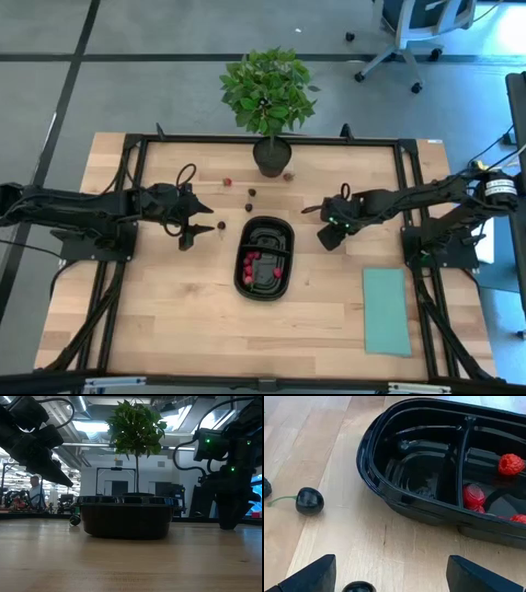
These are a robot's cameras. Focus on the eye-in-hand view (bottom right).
The approach-axis offset between the TCP and the glossy black oval plastic tray at <432, 515> is 9.5 cm.
Taken left-right from the claw, the glossy black oval plastic tray at <432, 515> is located 3.8 cm right.
